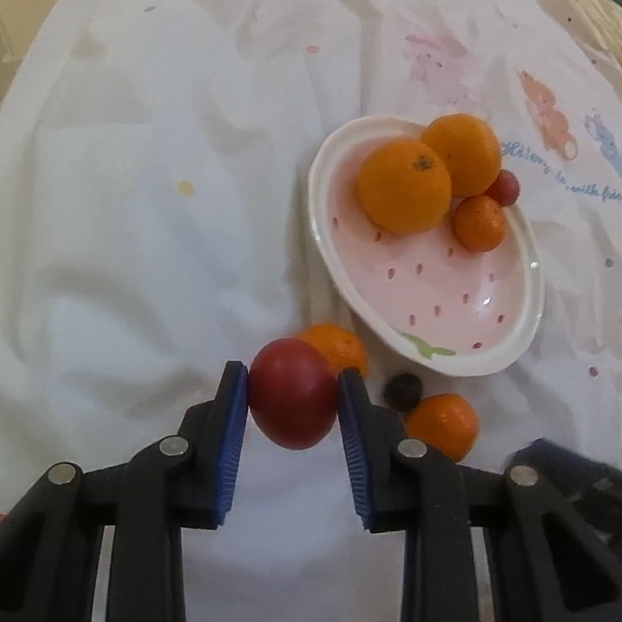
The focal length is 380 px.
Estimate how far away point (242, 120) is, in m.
0.23
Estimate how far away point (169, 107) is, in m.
0.21
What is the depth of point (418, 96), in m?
0.30
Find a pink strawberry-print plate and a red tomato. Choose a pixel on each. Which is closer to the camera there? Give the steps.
Pink strawberry-print plate: pixel (460, 312), depth ~ 24.4 cm
Red tomato: pixel (290, 381), depth ~ 11.2 cm
Compare the depths: 11.2 < 24.4
Answer: red tomato
